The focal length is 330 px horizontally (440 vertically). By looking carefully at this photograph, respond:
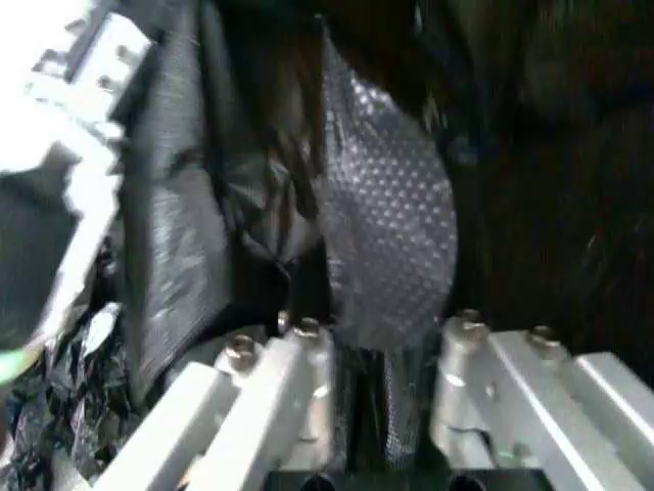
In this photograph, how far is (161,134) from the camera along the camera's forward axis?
0.439 feet

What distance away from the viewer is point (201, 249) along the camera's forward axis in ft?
0.409

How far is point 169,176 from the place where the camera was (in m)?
0.131

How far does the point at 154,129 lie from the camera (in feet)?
0.440

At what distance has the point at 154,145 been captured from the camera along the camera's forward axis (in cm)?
13.3
